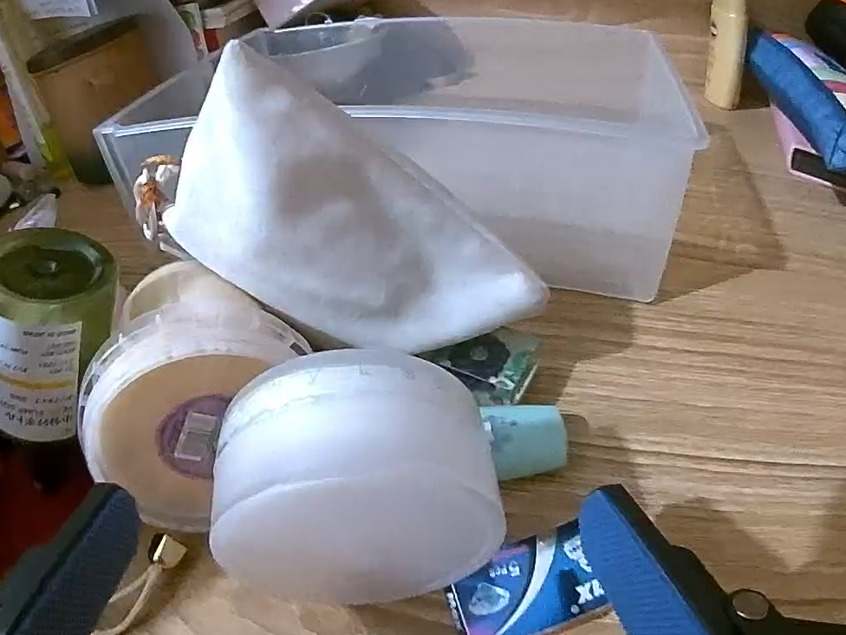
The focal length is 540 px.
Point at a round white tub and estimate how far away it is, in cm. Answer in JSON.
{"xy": [357, 477], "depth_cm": 9.3}
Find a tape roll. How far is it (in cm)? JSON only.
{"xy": [166, 416], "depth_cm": 12.4}
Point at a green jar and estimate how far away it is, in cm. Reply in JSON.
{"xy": [45, 330], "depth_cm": 11.6}
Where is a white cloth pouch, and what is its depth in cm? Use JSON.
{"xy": [322, 217], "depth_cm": 13.6}
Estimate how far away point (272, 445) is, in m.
0.099
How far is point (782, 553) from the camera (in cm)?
11.0
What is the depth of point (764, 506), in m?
0.122
